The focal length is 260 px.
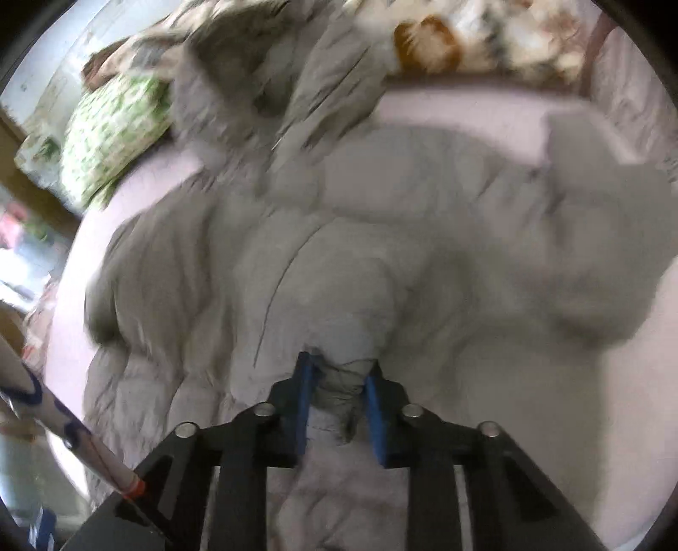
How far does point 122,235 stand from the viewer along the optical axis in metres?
0.25

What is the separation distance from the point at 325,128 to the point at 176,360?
260 millimetres

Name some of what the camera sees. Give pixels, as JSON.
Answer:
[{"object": "coat", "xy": [297, 254]}]

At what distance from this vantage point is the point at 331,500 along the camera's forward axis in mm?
117

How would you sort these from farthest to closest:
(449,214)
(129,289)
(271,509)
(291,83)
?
(291,83) → (129,289) → (449,214) → (271,509)

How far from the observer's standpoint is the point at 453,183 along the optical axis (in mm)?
187

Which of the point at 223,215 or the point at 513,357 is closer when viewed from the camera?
the point at 513,357

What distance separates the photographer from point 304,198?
0.736ft

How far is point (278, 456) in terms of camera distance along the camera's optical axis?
6.3cm

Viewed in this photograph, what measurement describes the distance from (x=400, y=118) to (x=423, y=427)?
0.34 m

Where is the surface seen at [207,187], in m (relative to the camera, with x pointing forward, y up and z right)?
(0.265, 0.124, -0.151)

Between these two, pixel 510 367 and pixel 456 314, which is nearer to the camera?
pixel 510 367

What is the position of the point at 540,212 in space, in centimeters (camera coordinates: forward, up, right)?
(13.6, 5.7, 14.6)

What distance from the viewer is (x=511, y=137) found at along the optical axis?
0.724ft

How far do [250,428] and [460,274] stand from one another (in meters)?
0.15

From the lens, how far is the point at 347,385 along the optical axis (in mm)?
110

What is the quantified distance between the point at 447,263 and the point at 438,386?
0.270 feet

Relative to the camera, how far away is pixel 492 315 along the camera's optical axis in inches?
5.60
